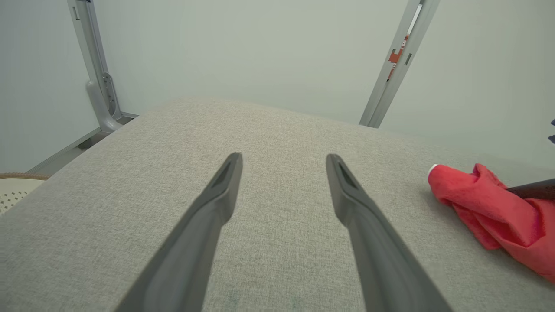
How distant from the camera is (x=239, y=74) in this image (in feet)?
2.402

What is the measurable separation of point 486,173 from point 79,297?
0.437 m

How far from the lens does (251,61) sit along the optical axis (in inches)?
27.71

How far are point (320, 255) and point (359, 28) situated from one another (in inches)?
25.31

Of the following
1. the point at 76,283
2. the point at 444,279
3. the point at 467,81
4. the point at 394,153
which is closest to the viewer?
the point at 76,283

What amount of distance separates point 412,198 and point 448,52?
58.5 centimetres

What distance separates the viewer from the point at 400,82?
672 millimetres

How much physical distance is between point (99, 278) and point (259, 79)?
67.4 centimetres

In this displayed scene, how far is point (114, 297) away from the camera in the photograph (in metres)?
0.149

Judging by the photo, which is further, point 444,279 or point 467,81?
point 467,81

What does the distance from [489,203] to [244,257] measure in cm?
26.6

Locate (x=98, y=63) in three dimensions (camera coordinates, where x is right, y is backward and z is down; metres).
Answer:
(-0.658, -0.757, -0.317)

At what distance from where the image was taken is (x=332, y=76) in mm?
691

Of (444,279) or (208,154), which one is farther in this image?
(208,154)

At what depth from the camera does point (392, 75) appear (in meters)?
0.666

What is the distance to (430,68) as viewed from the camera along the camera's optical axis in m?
0.635

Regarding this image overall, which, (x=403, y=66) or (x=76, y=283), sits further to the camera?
(x=403, y=66)

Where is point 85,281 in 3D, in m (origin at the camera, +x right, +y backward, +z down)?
(-0.147, -0.153, 0.102)

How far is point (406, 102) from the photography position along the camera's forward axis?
70.2 centimetres

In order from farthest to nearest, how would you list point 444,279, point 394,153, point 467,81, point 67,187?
point 467,81
point 394,153
point 67,187
point 444,279

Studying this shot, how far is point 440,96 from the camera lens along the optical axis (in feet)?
2.210

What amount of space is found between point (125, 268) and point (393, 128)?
0.819 m

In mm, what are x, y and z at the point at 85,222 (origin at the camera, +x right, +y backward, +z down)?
(-178, -190, 69)
